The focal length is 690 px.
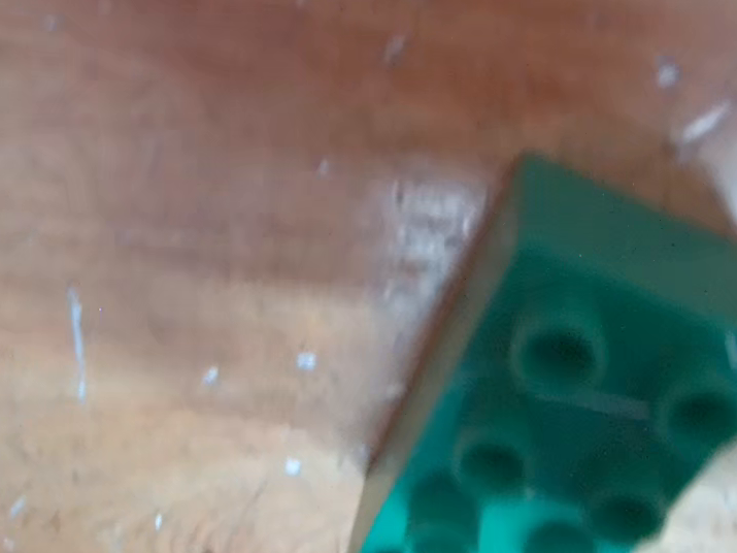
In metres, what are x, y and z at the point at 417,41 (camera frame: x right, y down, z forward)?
(0.006, -0.025, 0.077)

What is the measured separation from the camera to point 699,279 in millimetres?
73

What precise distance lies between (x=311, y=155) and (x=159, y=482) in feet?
0.23

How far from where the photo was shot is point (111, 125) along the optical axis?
3.63 inches

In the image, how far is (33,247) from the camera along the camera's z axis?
0.11 m

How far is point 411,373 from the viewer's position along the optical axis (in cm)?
10.4

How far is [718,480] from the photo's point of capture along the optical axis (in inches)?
4.05

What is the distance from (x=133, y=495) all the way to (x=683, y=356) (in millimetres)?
101

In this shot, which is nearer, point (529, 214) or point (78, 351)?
point (529, 214)

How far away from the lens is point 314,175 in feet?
0.29

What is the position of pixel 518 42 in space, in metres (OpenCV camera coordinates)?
(0.017, -0.025, 0.075)

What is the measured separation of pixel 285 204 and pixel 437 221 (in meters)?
0.02

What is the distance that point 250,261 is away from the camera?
9.9 centimetres

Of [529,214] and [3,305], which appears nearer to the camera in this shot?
[529,214]

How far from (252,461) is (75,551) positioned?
0.05 meters

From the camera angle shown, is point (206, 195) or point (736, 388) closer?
point (736, 388)

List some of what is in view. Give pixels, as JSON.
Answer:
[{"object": "dark green brick", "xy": [563, 411]}]

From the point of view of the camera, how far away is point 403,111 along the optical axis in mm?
82
